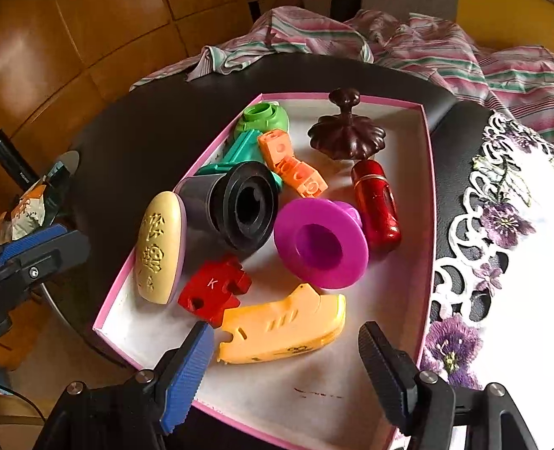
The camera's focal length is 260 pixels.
Prompt: What distance separates the spot at pixel 272,435 from the camera?
Response: The camera is 8.9 centimetres from the spot at pixel 272,435.

Prompt: What distance separates the spot at pixel 407,234 from the camera?
Response: The camera is 16.3 centimetres from the spot at pixel 407,234.

Prompt: What distance separates the spot at pixel 84,246 from the camera?
Response: The camera is 11.3 centimetres from the spot at pixel 84,246.

Prompt: What distance separates the spot at pixel 442,385 from the camera?
Response: The camera is 5.7 centimetres from the spot at pixel 442,385.

Prompt: What distance separates the spot at pixel 179,233 from the camera?
Response: The camera is 15.4 centimetres from the spot at pixel 179,233.

Prompt: What distance separates the spot at pixel 420,322 from the camera?
Response: The camera is 10.5 centimetres from the spot at pixel 420,322.

Prompt: Depth to the spot at pixel 454,204, please.
Response: Maybe 17.6 centimetres.

